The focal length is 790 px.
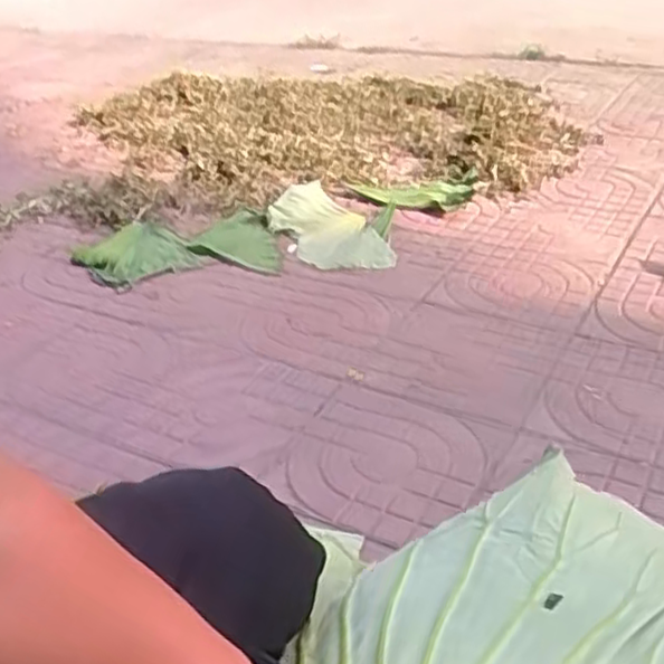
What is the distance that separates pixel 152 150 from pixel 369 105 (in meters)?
0.710

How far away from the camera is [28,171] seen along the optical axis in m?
2.231

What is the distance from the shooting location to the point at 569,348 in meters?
1.410

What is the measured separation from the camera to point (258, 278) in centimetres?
166.3

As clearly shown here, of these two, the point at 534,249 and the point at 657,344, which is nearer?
the point at 657,344

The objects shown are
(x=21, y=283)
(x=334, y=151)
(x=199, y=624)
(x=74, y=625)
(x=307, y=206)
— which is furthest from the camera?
(x=334, y=151)

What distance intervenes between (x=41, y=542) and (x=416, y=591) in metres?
0.356

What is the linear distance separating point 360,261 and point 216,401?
22.06 inches

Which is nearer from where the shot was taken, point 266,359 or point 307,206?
point 266,359

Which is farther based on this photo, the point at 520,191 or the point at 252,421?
the point at 520,191

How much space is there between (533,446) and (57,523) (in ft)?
3.087

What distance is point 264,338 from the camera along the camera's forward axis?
4.844 ft

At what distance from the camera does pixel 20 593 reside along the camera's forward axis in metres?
0.325

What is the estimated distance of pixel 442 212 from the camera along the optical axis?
186.0cm

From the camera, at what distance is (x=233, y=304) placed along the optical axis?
1595mm

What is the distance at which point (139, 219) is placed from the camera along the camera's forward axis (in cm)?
189.5

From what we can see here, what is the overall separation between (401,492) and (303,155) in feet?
4.080

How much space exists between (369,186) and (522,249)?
46.4 cm

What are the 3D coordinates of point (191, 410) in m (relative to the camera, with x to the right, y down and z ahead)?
(-0.232, 0.130, 1.297)

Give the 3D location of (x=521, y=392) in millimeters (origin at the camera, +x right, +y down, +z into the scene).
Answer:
(313, 101, 1297)

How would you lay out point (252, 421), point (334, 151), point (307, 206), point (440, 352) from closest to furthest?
point (252, 421), point (440, 352), point (307, 206), point (334, 151)

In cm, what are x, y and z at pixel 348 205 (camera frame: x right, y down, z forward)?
(4.0, -31.2, 193.7)

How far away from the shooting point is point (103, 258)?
1723 millimetres
